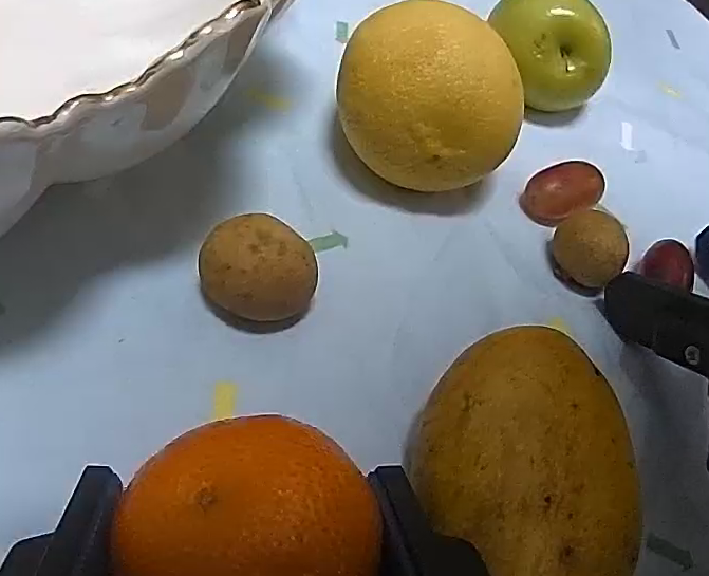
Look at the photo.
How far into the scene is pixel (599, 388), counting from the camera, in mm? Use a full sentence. From where the picture was taken, pixel (599, 388) is about 125 millimetres away.
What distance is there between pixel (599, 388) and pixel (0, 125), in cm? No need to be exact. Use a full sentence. The Euclidean distance from pixel (599, 388) to pixel (0, 125) measures 12 centimetres.
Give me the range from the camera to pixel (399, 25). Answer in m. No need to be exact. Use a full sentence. The distance between the lens and pixel (399, 25) is 0.16 metres.
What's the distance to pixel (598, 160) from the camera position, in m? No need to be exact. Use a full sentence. Pixel (598, 160) sits 0.22 metres from the camera.
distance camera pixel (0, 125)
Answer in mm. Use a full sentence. In this image, the depth of pixel (0, 125) is roughly 85 millimetres.
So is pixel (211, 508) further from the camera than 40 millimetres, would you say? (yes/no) Yes.
